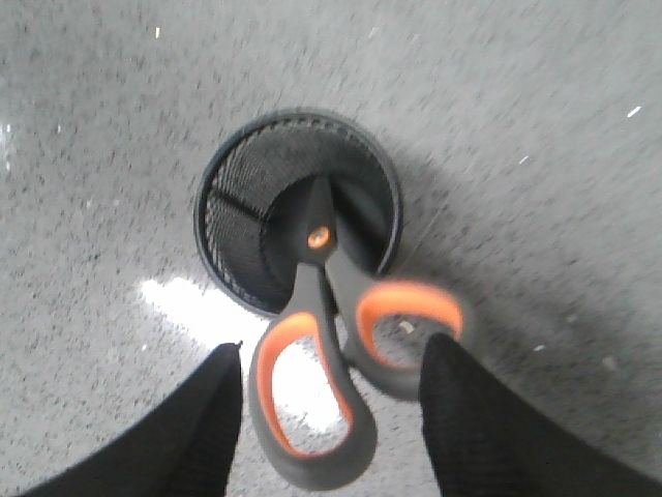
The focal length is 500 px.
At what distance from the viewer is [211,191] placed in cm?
21.9

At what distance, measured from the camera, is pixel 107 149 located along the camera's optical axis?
32.5cm

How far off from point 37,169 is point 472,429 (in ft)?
1.098

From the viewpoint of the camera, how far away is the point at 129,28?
33.3 cm

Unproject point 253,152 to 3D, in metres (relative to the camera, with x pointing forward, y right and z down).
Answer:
(0.231, -0.037, -0.039)

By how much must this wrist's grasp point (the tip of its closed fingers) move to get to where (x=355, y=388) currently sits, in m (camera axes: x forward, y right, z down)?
(0.032, 0.005, 0.013)

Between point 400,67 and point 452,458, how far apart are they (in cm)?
26.0

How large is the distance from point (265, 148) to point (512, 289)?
6.23 inches

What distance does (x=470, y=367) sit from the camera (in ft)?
0.314

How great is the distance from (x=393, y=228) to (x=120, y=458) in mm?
149

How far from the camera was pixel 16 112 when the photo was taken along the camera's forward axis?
1.100ft

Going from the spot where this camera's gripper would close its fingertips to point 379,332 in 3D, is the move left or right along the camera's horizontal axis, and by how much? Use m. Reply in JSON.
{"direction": "right", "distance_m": 0.025}

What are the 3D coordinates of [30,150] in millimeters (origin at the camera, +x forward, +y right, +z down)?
(331, -197, -56)

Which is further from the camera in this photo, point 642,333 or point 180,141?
point 180,141

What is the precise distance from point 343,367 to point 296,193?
0.530 feet

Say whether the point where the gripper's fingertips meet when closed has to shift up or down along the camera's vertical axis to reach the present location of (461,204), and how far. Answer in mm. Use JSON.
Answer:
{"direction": "up", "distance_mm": 51}

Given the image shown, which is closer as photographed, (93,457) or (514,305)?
(93,457)

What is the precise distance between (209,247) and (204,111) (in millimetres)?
136

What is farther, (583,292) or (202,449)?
(583,292)

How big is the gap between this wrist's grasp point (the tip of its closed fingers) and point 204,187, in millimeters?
125

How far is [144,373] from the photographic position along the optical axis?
12.01 inches

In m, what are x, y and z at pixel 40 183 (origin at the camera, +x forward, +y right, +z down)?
(0.328, -0.189, -0.035)

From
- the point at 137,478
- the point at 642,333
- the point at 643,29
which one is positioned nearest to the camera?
the point at 137,478

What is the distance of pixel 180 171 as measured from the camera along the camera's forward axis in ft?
1.042

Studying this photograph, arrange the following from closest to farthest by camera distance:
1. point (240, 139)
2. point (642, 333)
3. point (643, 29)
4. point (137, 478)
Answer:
point (137, 478) < point (240, 139) < point (642, 333) < point (643, 29)

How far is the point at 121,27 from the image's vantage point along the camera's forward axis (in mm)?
334

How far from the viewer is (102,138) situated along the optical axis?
32.6 centimetres
